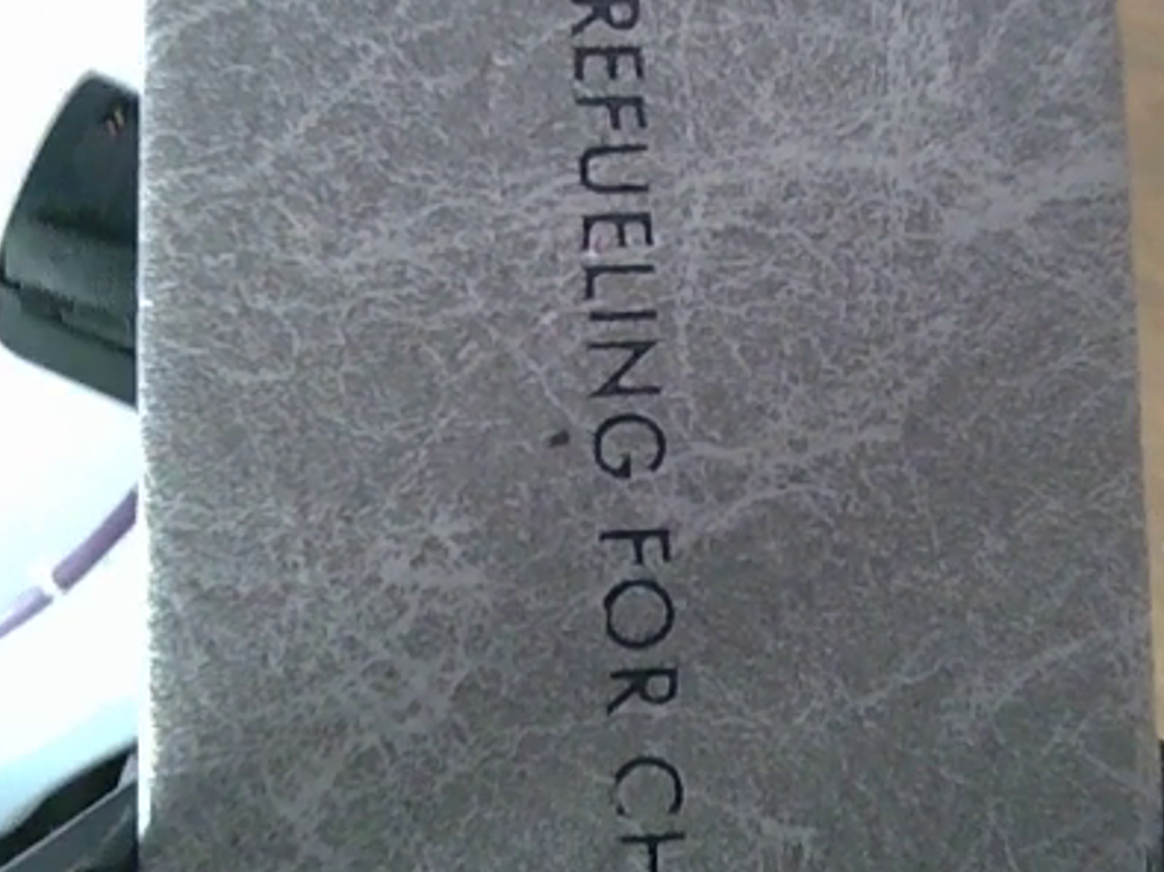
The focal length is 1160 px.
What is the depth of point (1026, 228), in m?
0.078
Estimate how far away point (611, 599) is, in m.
0.072
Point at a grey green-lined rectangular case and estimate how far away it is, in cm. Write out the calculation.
Position in the image: (652, 720)
Endpoints: (142, 394), (1133, 394)
Apparent span = 1133 - 142 = 991 px
Actual span ~ 6.5 cm
Depth = focal length * actual span / apparent span = 1160 * 6.5 / 991 = 7.6 cm
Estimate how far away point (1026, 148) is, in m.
0.079
